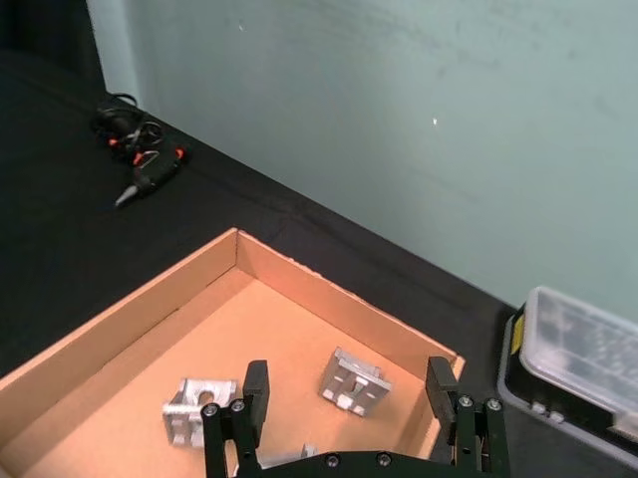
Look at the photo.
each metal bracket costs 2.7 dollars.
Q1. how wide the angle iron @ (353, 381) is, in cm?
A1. 4.0

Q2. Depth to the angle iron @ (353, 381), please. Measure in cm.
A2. 23.8

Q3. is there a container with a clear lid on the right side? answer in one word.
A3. yes

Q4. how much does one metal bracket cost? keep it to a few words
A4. 2.7 dollars

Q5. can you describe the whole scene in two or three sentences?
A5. an open tan box with a few silver metal parts in it sits on a black surface, with a gripper's black fingers reaching in from the bottom. a dark corded tool with red bits lies at the back left, and a clear-lidded case is on the right. a pale blue-green wall runs along behind everything.

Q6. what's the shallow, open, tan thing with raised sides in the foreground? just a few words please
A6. an open cardboard box or tray

